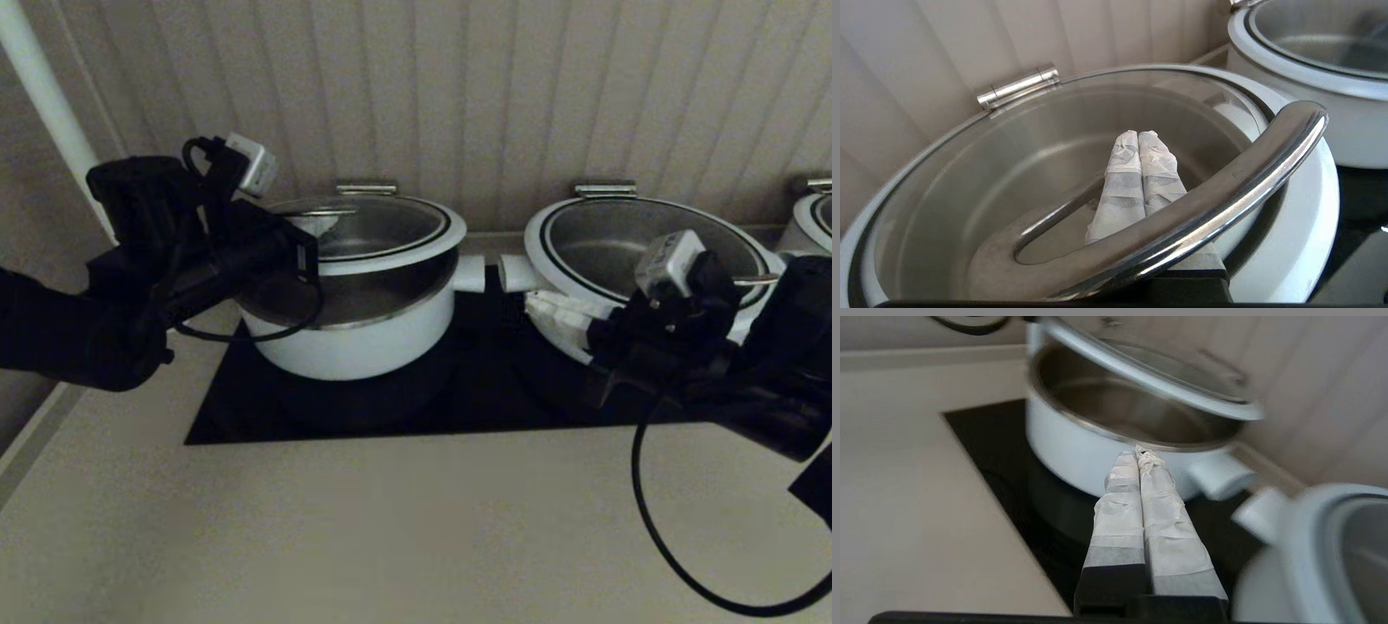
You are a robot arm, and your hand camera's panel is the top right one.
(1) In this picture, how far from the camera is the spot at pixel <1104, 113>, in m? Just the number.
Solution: 0.371
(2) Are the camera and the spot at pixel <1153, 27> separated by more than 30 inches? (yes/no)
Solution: No.
